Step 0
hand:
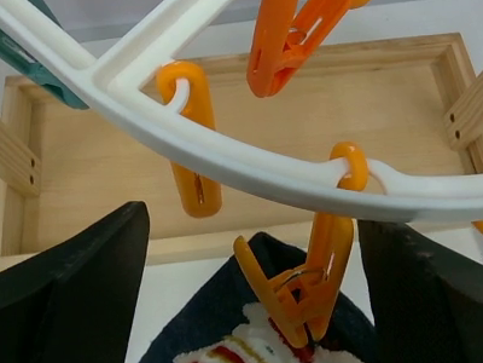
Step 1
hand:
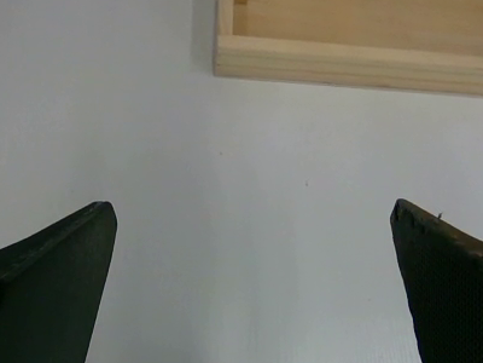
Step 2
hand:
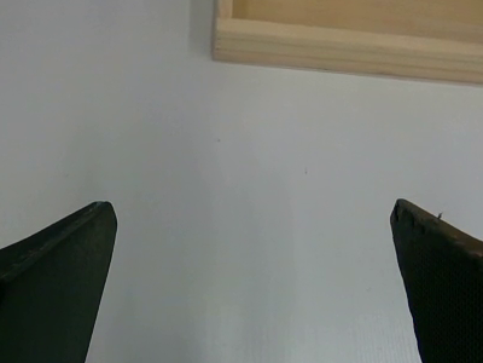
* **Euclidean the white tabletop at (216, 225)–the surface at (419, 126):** 0.227 metres
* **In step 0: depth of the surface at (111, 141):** 0.584 metres
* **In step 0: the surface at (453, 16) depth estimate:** 0.656 metres
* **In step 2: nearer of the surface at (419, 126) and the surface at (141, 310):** the surface at (141, 310)
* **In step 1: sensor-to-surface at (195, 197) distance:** 0.433 metres
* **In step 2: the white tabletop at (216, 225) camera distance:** 0.413 metres
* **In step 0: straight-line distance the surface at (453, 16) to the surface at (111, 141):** 0.506 metres
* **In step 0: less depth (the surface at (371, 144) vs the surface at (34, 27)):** the surface at (34, 27)
